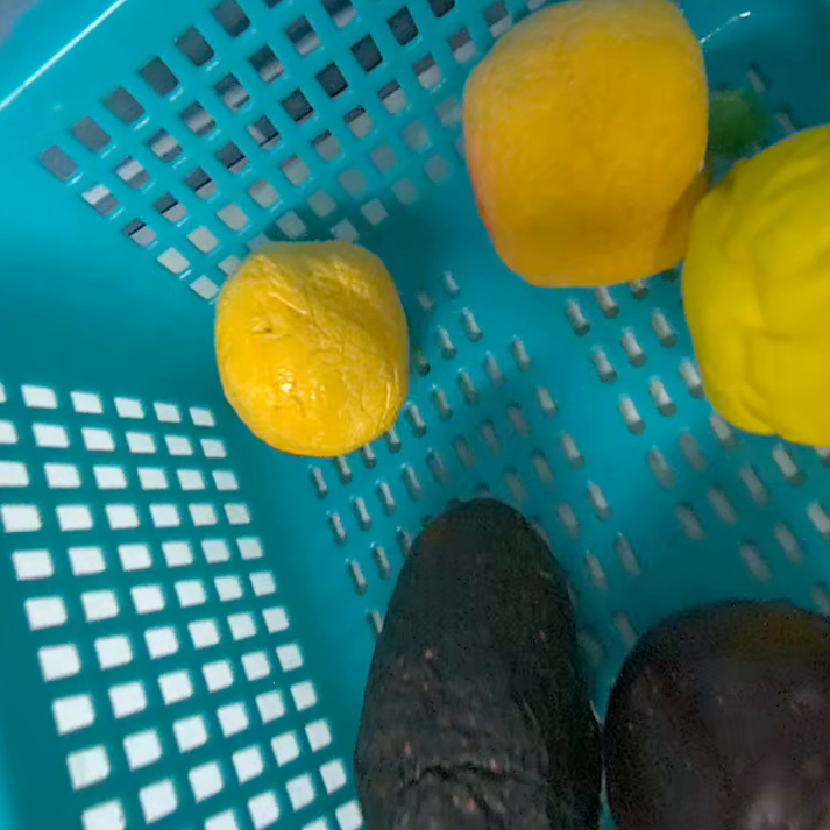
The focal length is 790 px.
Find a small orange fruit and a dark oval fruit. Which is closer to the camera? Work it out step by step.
Small orange fruit: at (313, 348), depth: about 20.2 cm
Dark oval fruit: at (473, 724), depth: about 16.7 cm
Comparison: 16.7 < 20.2
Closer: dark oval fruit
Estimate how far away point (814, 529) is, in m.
0.198
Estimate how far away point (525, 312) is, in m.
0.233
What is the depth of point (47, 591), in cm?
17.1
